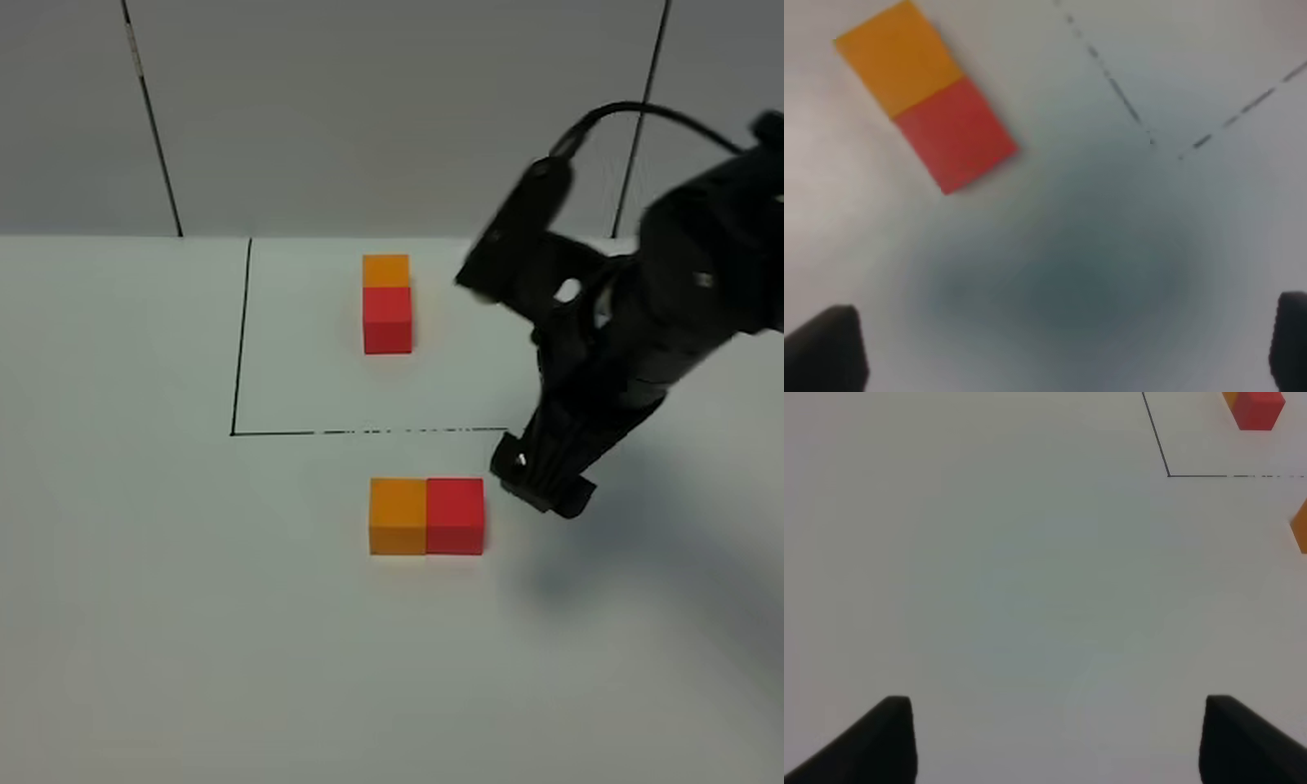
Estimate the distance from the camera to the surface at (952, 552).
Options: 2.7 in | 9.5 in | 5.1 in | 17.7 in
17.7 in
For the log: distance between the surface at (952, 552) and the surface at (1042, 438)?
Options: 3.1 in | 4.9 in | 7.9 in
7.9 in
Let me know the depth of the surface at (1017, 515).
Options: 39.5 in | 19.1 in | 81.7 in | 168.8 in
19.1 in
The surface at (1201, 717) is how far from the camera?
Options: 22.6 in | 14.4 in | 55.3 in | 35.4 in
14.4 in
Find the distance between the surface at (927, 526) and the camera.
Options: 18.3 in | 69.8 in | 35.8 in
18.3 in
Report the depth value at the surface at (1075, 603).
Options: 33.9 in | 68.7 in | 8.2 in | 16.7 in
16.7 in
